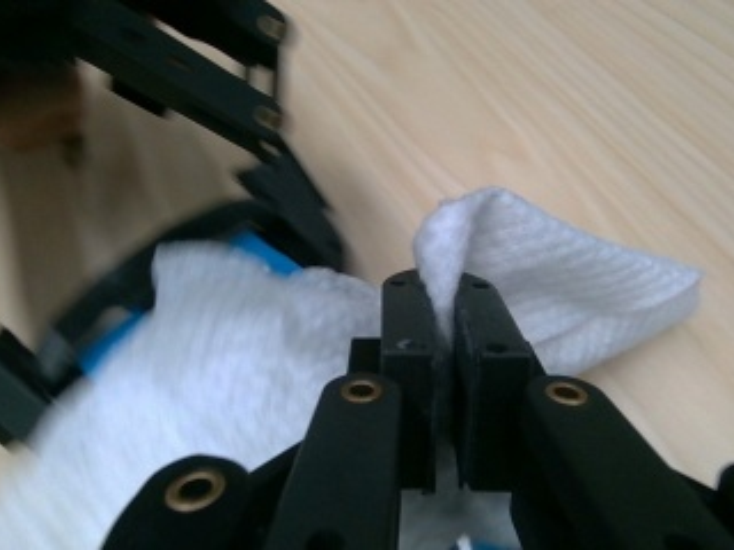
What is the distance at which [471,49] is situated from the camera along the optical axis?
21.3 centimetres

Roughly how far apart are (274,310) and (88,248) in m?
0.10

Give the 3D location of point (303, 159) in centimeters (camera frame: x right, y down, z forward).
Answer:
(-2.3, -4.3, 18.4)

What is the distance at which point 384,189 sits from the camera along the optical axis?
0.574 feet

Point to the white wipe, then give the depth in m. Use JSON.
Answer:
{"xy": [574, 294], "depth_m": 0.114}

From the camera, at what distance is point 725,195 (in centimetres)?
16.6

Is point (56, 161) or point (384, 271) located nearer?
point (384, 271)

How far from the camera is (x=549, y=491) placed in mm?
60

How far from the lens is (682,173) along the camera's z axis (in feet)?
0.56

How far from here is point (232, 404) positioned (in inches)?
3.70

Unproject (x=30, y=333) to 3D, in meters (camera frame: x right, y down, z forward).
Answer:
(-0.100, 0.017, 0.151)

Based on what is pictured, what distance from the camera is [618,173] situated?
174 mm

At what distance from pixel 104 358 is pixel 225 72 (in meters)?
0.07

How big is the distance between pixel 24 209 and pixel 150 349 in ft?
0.38

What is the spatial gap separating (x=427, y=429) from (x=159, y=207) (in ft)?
0.45

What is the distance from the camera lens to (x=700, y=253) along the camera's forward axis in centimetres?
15.5

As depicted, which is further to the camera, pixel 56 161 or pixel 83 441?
pixel 56 161
